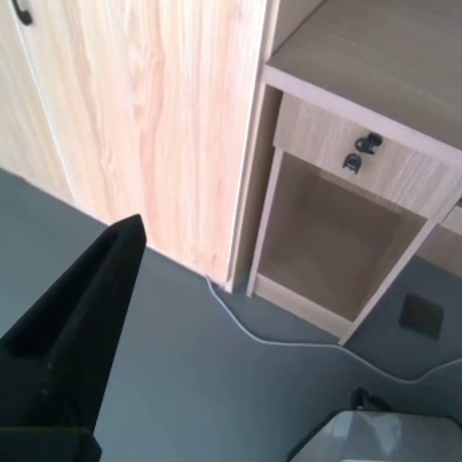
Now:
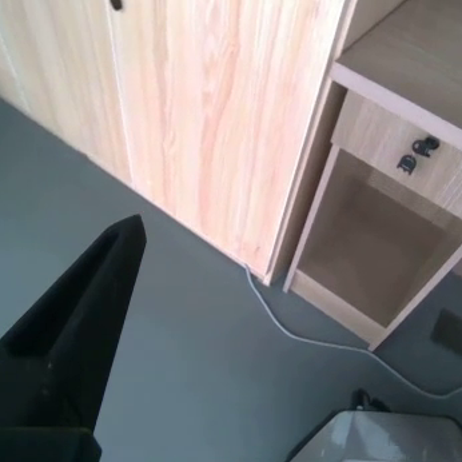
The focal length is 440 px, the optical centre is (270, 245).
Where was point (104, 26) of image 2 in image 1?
[17, 43]
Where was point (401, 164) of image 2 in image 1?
[346, 164]
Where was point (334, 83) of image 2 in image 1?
[268, 86]
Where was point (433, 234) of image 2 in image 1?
[389, 222]
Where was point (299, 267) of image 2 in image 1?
[260, 271]
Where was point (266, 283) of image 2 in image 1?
[228, 290]
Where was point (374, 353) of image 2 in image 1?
[345, 346]
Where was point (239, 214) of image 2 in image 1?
[190, 225]
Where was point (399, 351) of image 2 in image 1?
[369, 342]
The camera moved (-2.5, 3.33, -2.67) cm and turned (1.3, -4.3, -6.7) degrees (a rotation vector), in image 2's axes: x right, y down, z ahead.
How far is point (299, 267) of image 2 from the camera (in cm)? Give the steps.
Same point in image 1: (260, 271)
Lens distortion: small
With the camera's turn undone = (260, 271) rotated by (-1.3, 4.3, 6.7) degrees = (289, 282)
Disparity in y = 282 − 267 = 15 px
Pixels from centre = 282 − 245 = 37 px
Depth = (focal length × move down − pixels from centre × move ahead) / disparity = (440 × 3.33 − 37 × (-2.67)) / 15 = (1465.2 − (-98.79)) / 15 = 1563.99 / 15 = 104.3 cm
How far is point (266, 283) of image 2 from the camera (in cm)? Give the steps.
Same point in image 1: (228, 290)
Lens distortion: small
With the camera's turn undone = (228, 290) rotated by (-1.3, 4.3, 6.7) degrees = (255, 297)
Disparity in y = 297 − 283 = 14 px
Pixels from centre = 297 − 245 = 52 px
Depth = (focal length × move down − pixels from centre × move ahead) / disparity = (440 × 3.33 − 52 × (-2.67)) / 14 = (1465.2 − (-138.84)) / 14 = 1604.04 / 14 = 114.6 cm
